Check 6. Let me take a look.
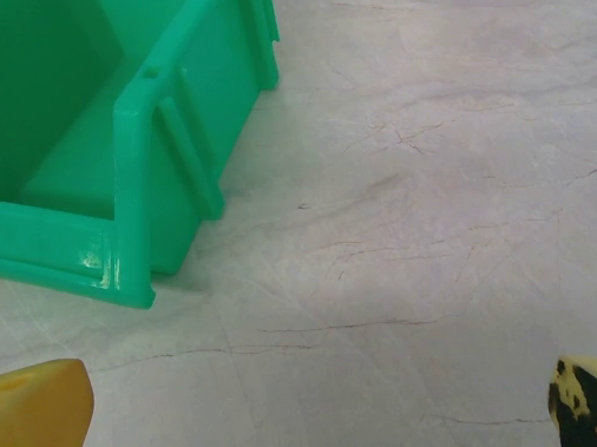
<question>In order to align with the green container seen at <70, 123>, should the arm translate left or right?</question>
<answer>Left.</answer>
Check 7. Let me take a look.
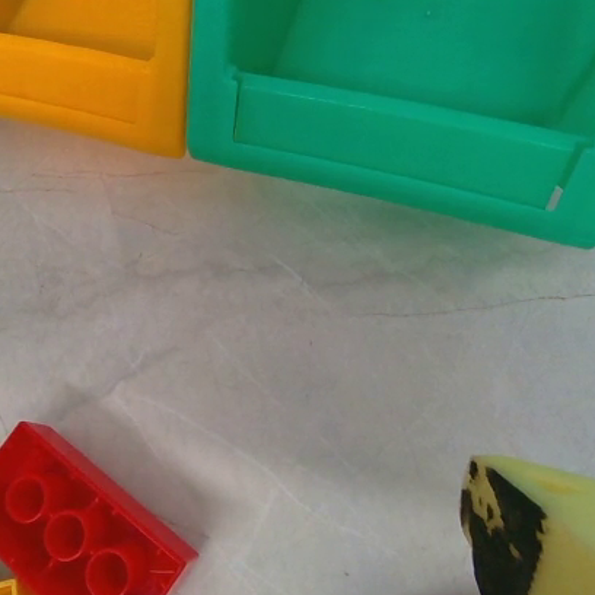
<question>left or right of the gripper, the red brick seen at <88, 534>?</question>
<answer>Left.</answer>
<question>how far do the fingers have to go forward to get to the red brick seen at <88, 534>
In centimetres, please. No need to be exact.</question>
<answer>4 centimeters.</answer>
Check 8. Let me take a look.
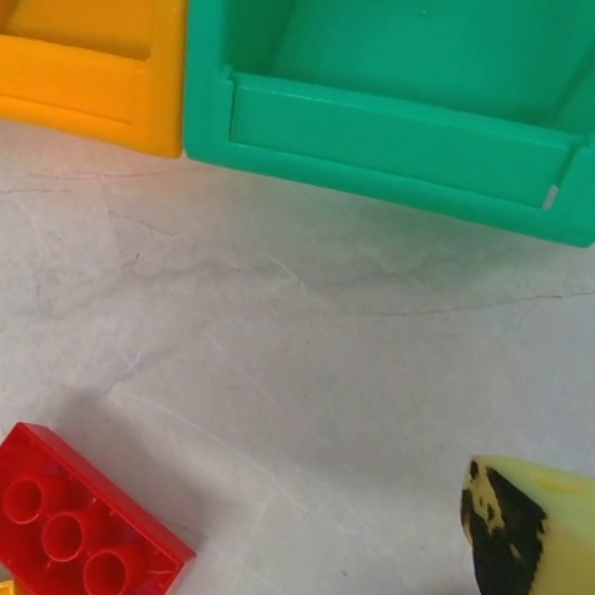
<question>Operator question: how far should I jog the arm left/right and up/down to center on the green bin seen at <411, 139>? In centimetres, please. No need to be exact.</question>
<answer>Right 5 centimeters, then up 4 centimeters.</answer>
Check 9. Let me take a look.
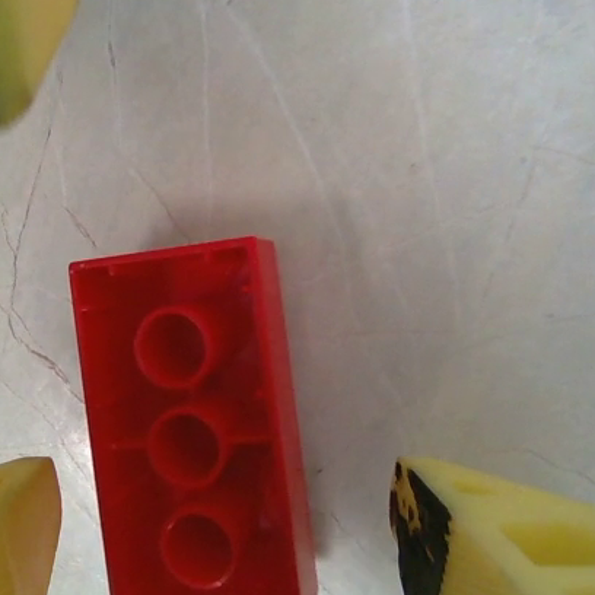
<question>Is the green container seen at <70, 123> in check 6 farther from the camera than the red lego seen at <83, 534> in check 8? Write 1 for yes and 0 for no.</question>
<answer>1</answer>
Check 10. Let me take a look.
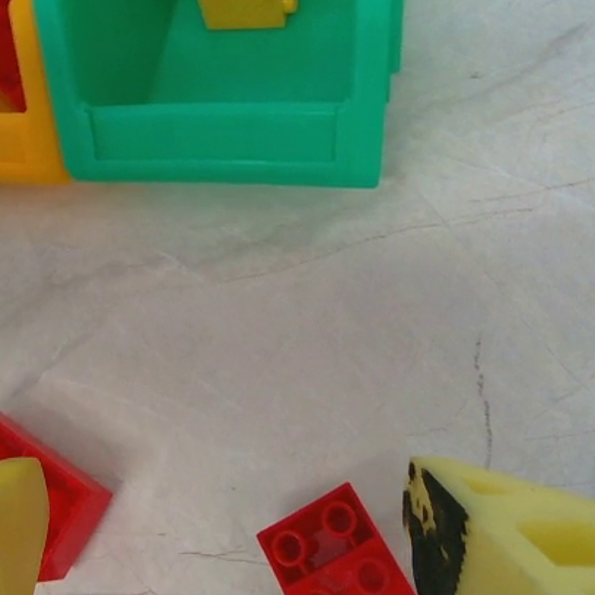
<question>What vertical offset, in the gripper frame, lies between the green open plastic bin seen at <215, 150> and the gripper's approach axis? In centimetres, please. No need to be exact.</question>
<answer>Up 2 centimeters.</answer>
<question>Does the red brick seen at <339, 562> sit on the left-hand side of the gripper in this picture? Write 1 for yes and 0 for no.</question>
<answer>0</answer>
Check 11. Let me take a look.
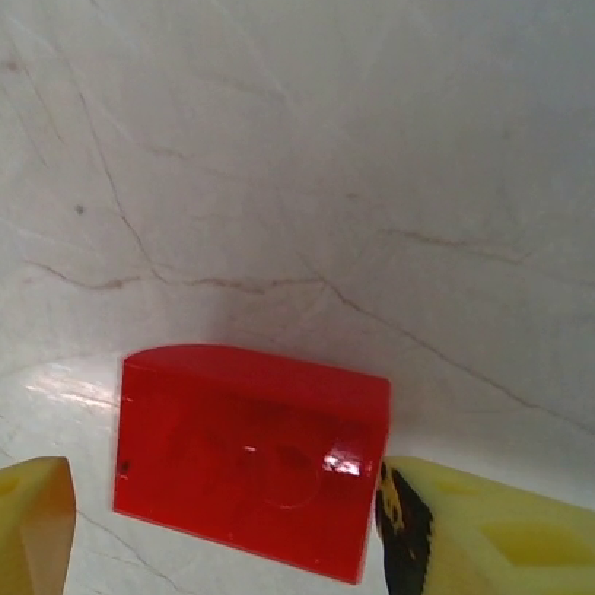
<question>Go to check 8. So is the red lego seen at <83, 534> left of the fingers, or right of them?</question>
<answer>Left.</answer>
